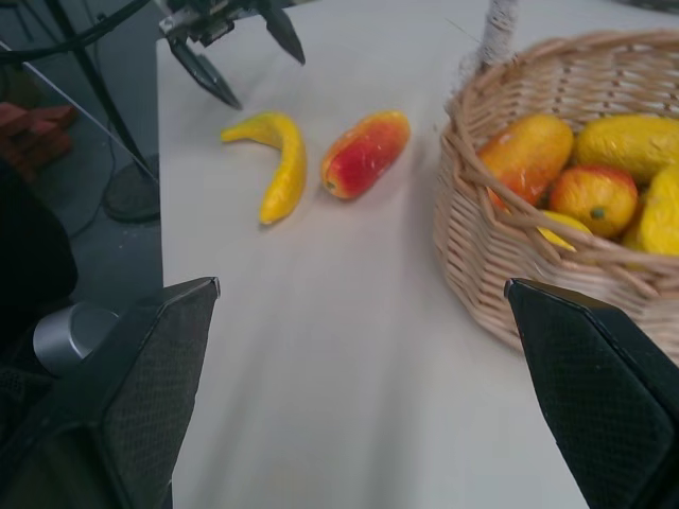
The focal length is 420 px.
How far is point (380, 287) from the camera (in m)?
0.29
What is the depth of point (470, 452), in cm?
21.4
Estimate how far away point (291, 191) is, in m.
0.33
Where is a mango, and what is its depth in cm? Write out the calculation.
Pixel: (364, 153)
Edge pixels: (346, 132), (385, 171)
Size in pixels = sqrt((385 - 346)**2 + (171 - 132)**2) = 55 px
True size ~ 4.4 cm
Distance = focal length * true size / size in pixels = 420 * 4.4 / 55 = 33.6 cm
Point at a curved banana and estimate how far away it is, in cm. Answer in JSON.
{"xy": [274, 129], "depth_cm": 38.0}
